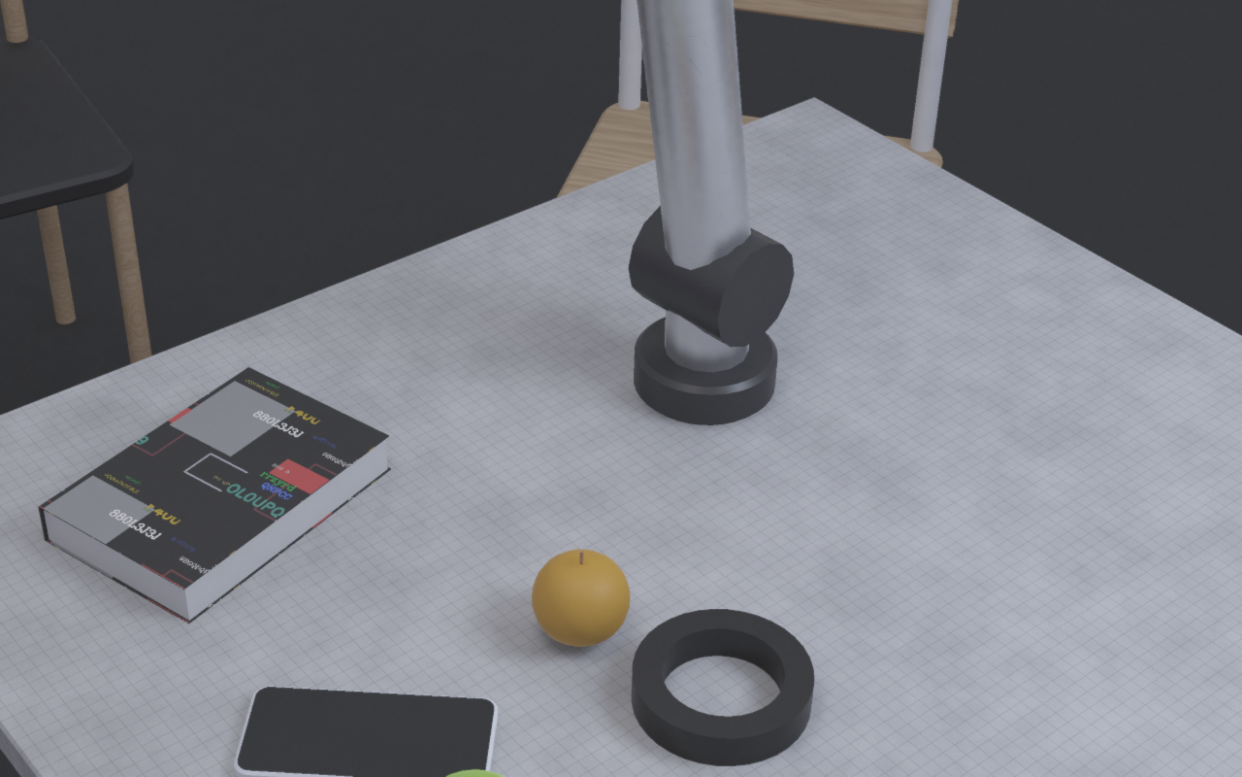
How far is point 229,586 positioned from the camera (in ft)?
4.27

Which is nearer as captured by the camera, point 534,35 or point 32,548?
point 32,548

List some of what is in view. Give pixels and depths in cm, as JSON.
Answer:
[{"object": "book", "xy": [215, 492], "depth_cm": 133.5}]

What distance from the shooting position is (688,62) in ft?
4.18

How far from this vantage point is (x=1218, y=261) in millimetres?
3158

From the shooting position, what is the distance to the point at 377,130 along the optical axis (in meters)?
3.43

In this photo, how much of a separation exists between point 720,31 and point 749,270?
193mm

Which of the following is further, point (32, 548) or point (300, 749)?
point (32, 548)

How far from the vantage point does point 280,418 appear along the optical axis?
1403mm

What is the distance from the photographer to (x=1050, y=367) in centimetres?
152.8

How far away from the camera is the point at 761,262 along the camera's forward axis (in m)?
1.40

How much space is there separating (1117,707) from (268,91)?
258.5 cm

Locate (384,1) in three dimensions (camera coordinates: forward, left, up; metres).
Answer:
(3.838, 0.458, 0.749)

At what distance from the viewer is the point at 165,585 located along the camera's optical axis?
1274 mm

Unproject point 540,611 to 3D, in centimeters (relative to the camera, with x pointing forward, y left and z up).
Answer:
(124.5, 5.0, -14.0)

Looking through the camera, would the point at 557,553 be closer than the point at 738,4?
Yes

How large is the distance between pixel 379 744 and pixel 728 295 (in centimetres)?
40.7

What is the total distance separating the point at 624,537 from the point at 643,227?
0.754ft
